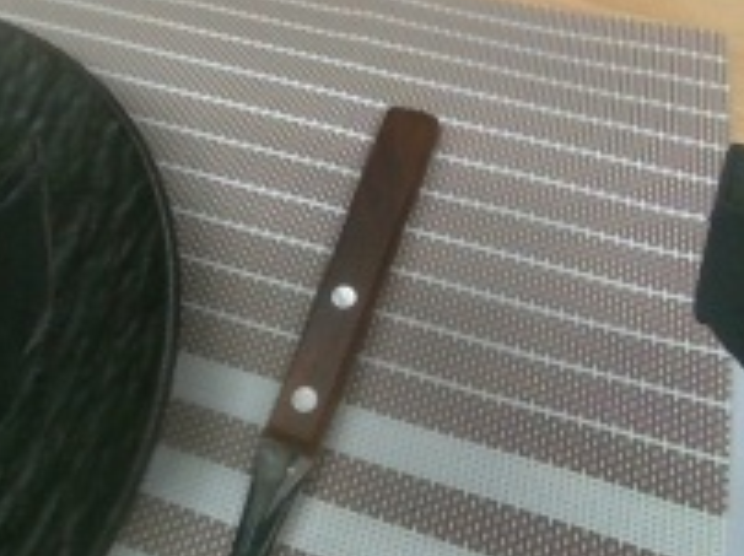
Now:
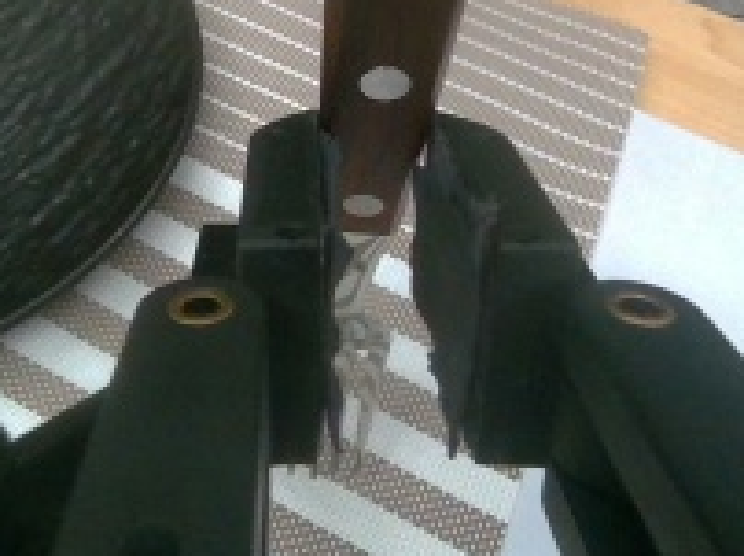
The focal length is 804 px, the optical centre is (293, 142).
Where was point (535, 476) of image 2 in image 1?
out of view
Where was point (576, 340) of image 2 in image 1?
on the gripper
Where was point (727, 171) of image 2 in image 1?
out of view
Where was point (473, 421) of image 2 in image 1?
on the gripper
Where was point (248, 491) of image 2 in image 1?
on the gripper
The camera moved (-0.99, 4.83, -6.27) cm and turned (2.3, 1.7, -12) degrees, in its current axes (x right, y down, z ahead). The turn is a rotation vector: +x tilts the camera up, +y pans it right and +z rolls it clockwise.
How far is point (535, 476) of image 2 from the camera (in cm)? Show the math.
In image 1: out of view, so can't triangulate
Estimated depth ≈ 21.1 cm
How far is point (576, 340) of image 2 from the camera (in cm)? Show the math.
In image 1: it moves with the camera, so can't triangulate
Estimated depth ≈ 6.9 cm
